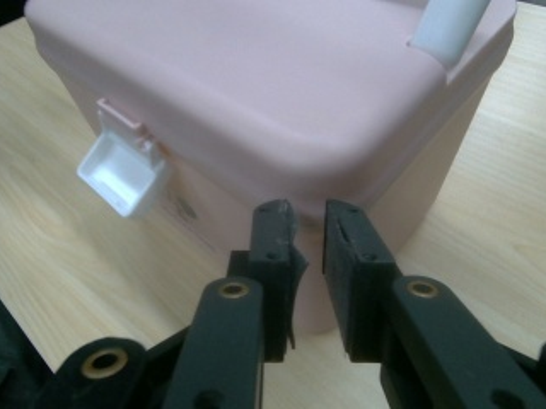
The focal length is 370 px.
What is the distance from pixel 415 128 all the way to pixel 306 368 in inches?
6.16

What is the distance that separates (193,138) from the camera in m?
0.132

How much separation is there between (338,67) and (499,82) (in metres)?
0.315

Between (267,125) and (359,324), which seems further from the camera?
(267,125)

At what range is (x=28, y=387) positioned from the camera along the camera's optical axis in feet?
1.071

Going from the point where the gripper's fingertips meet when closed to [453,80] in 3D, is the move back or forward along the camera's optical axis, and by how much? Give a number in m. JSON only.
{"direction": "forward", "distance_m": 0.024}

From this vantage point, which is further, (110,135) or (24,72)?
(24,72)

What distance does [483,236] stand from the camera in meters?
0.260

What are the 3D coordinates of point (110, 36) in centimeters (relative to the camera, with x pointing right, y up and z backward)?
(-6.8, 7.1, -15.4)

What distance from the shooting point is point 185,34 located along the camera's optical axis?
149 mm

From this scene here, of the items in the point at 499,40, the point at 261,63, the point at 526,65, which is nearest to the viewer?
the point at 261,63

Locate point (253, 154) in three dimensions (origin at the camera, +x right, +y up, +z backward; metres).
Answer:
(-0.006, 0.014, -0.105)

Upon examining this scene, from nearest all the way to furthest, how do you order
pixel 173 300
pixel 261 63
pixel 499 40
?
pixel 261 63, pixel 499 40, pixel 173 300

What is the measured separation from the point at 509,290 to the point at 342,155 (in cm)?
20.3

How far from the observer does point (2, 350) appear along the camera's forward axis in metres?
0.345

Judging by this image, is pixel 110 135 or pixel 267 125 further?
pixel 110 135

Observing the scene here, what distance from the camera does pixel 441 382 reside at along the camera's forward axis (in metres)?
0.050

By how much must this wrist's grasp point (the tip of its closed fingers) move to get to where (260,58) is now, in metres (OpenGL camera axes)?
(-0.013, 0.060, -0.018)

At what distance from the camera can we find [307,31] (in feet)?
0.475

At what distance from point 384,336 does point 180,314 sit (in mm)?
195

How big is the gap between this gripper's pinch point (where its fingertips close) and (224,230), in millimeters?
94

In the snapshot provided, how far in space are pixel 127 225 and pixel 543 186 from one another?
323 millimetres

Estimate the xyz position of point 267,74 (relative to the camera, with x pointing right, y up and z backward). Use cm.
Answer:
(-0.2, 4.3, -12.3)

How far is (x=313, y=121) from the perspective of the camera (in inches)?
4.02

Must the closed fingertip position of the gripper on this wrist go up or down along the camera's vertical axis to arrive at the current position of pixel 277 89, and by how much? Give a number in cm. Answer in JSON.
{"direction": "up", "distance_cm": 4.4}

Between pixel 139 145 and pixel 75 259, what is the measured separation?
16.0 cm

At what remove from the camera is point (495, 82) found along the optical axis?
1.177 feet
